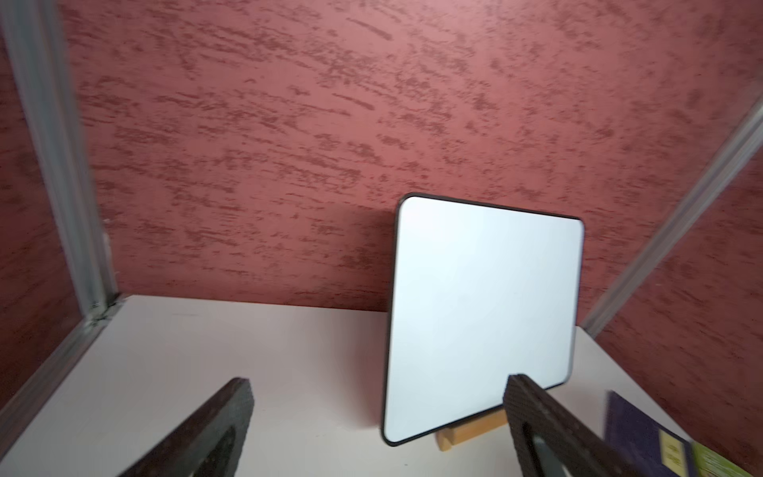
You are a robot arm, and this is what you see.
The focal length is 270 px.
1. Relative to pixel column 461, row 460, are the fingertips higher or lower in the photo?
Higher.
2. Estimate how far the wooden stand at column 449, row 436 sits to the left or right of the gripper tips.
Right by 9.9 cm.
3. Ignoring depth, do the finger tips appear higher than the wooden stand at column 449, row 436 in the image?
Yes.
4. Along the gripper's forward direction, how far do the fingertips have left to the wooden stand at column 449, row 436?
15.5 cm.
